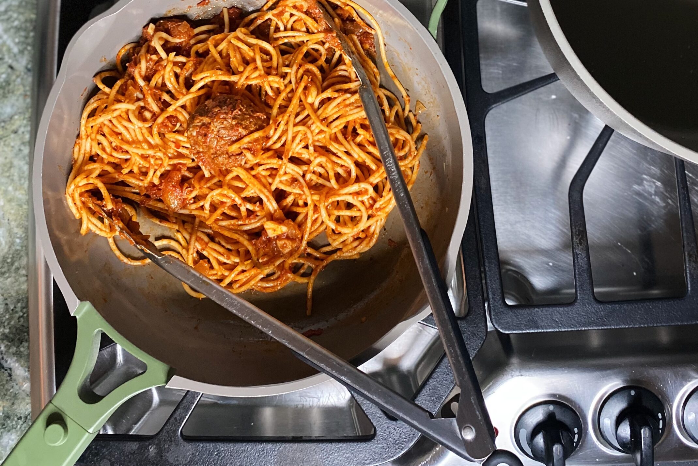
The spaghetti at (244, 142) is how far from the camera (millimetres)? The spaghetti at (244, 142) sits about 557 mm away.
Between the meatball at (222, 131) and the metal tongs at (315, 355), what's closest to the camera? Should be the metal tongs.
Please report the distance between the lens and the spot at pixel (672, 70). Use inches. The camera is 21.6 in from the spot at pixel (672, 70).
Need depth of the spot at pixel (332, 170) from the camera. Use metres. About 0.579 m from the camera.
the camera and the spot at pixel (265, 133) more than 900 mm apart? No
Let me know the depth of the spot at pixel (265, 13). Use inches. 21.7 in.
